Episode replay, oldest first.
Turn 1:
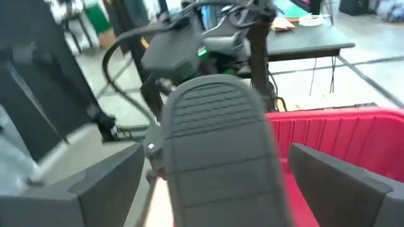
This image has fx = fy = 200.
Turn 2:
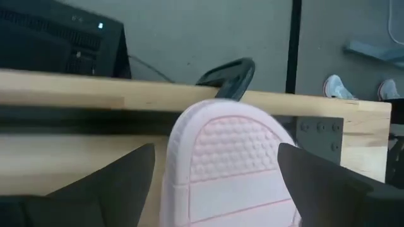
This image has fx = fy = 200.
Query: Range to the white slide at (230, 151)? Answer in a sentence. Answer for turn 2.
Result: The white slide at (230, 151) sits about 114 millimetres away.
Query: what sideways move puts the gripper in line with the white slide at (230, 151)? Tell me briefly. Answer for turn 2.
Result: Close to 7 millimetres to the right.
